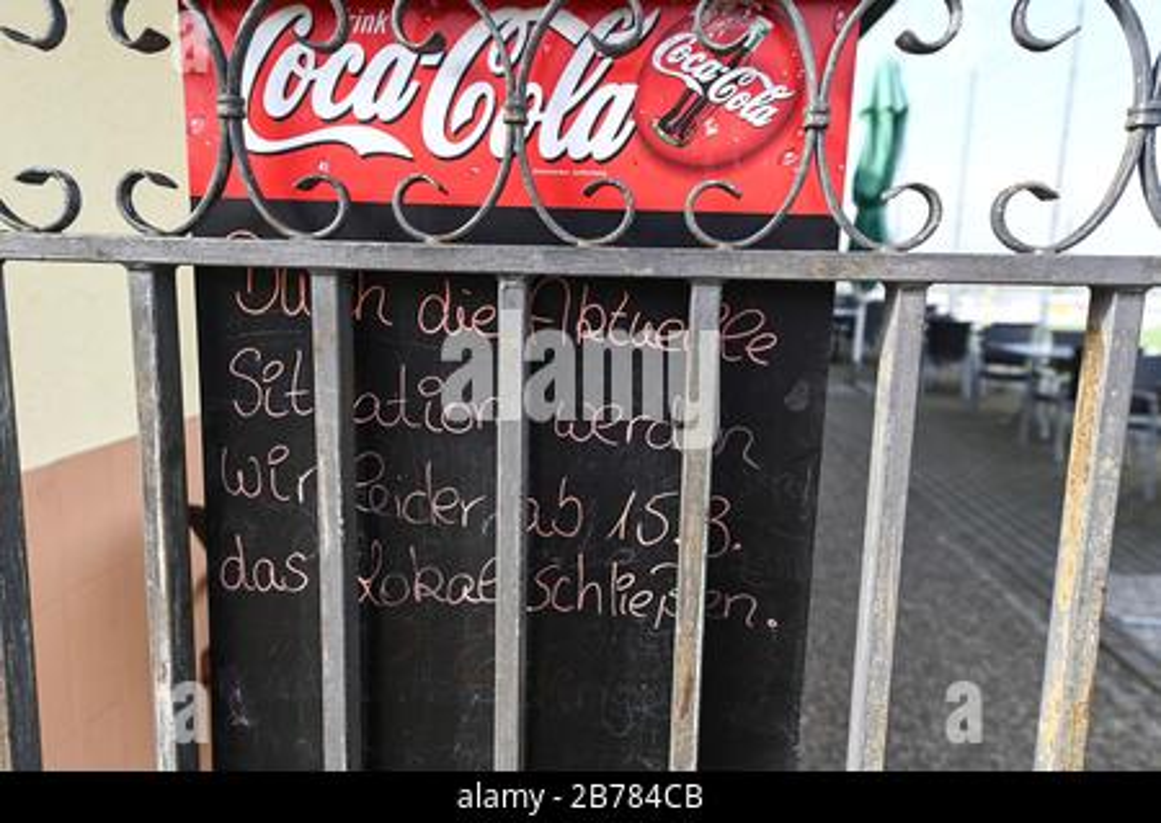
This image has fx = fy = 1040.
What is the depth value of the vertical metal bar at x=166, y=514?
A: 139cm B: 86cm C: 225cm D: 363cm
Answer: B
So how far away from us is the blackboard at x=455, y=535 in this picture?
A: 32cm B: 46cm C: 65cm D: 92cm
Answer: D
Taking depth into account, what's the distance between the blackboard at x=455, y=535 and the vertical metal bar at x=166, y=514?
A: 42cm B: 24cm
Answer: B
Camera-wise, the surface at x=780, y=610 or the surface at x=52, y=406, which is closer?
A: the surface at x=780, y=610 B: the surface at x=52, y=406
Answer: A
Could you tell me how far apart the surface at x=594, y=76 and the surface at x=780, y=610 really are?
A: 48cm B: 28cm
Answer: A
How far away from the viewer does the surface at x=594, y=76 sit?
A: 40cm B: 9cm C: 85cm D: 19cm
Answer: C
what is distance between the surface at x=52, y=406 and the surface at x=359, y=94
A: 17cm B: 57cm C: 104cm D: 31cm
Answer: B
How far back from the lens is the surface at x=359, y=94?
A: 54cm B: 21cm C: 34cm D: 85cm
Answer: D
